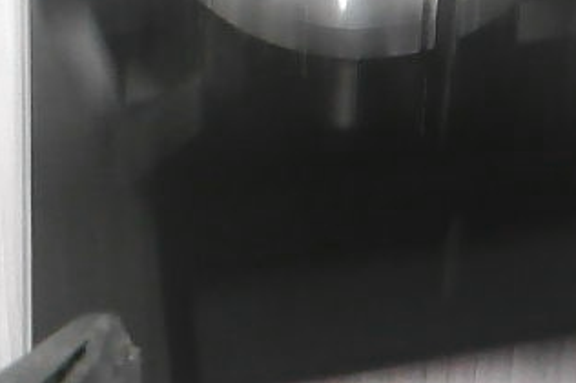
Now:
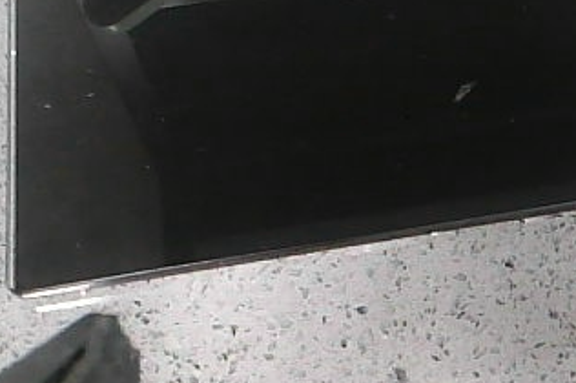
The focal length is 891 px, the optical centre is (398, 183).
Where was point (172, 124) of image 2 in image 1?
[178, 257]
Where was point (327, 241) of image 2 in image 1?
[326, 373]
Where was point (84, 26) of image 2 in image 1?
[93, 158]
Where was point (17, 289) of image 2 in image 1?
out of view
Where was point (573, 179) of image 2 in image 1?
[558, 309]
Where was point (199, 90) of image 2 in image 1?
[203, 221]
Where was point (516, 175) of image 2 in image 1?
[505, 305]
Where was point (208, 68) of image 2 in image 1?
[212, 199]
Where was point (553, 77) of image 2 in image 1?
[539, 205]
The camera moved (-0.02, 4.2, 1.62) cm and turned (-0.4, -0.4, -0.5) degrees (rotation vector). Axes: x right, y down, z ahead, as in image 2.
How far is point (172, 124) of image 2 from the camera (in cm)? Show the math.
Match in image 1: (178, 257)
Lens distortion: small
With the camera's turn undone = (178, 257) rotated by (0.4, 0.4, 0.5) degrees = (184, 249)
Shift in y = 249 - 124 = 125 px
Pixels from centre = 249 - 183 = 66 px
Depth = (focal length * move down - pixels from centre * move ahead) / shift = (891 * 4.2 - 66 * 1.62) / 125 = (3742.2 - 106.92) / 125 = 3635.28 / 125 = 29.1 cm
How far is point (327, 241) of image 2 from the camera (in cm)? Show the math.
Match in image 1: (326, 373)
Lens distortion: small
With the camera's turn undone = (326, 373) rotated by (0.4, 0.4, 0.5) degrees = (331, 366)
Shift in y = 366 - 241 = 125 px
Pixels from centre = 366 - 183 = 183 px
Depth = (focal length * move down - pixels from centre * move ahead) / shift = (891 * 4.2 - 183 * 1.62) / 125 = (3742.2 - 296.46) / 125 = 3445.74 / 125 = 27.6 cm
